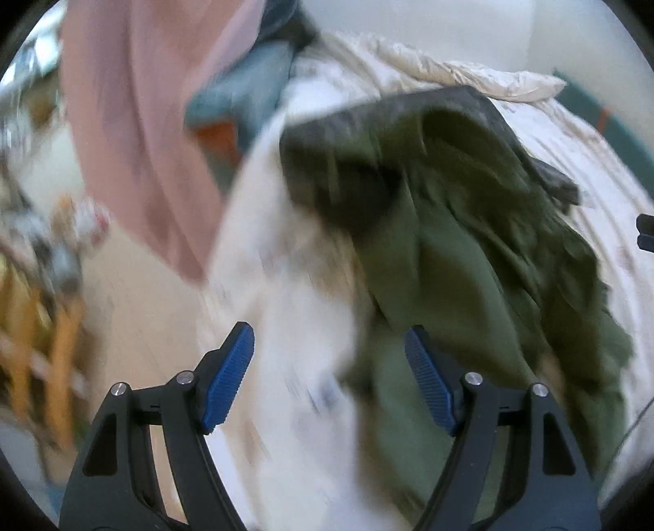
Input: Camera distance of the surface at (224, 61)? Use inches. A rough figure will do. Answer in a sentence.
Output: The estimated depth of the surface at (224, 61) from the camera is 9 in.
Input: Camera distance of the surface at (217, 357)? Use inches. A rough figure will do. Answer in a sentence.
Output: The estimated depth of the surface at (217, 357) from the camera is 3 in.
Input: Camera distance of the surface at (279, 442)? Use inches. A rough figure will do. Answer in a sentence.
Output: The estimated depth of the surface at (279, 442) from the camera is 8 in.
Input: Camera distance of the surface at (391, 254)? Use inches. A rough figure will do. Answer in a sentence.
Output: The estimated depth of the surface at (391, 254) from the camera is 9 in.
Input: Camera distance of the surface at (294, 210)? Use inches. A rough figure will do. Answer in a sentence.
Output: The estimated depth of the surface at (294, 210) from the camera is 12 in.
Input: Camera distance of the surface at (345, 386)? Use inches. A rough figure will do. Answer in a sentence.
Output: The estimated depth of the surface at (345, 386) from the camera is 8 in.
